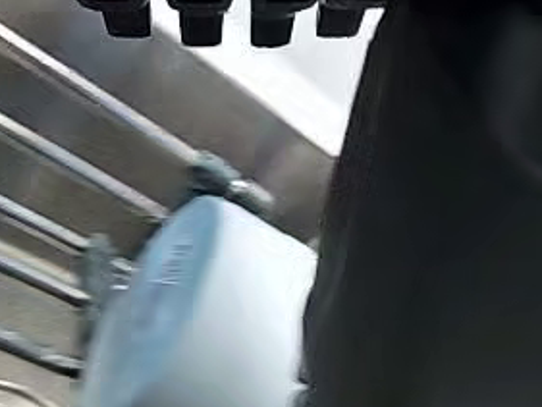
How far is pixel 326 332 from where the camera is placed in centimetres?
7.3

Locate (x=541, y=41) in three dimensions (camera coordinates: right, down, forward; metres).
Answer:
(0.020, -0.012, 0.044)

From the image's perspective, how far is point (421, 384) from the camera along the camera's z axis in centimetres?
6.2

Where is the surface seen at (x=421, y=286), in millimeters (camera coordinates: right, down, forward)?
(14, 8, 58)

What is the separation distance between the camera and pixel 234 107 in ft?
1.233

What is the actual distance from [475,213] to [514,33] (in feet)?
0.051

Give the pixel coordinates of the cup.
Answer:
(197, 340)

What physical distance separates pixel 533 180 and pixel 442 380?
23 mm

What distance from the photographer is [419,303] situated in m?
0.058

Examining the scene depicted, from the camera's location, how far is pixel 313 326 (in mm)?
77

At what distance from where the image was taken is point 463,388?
0.197 ft

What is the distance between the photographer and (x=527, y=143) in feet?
0.156

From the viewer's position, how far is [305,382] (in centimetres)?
8.3
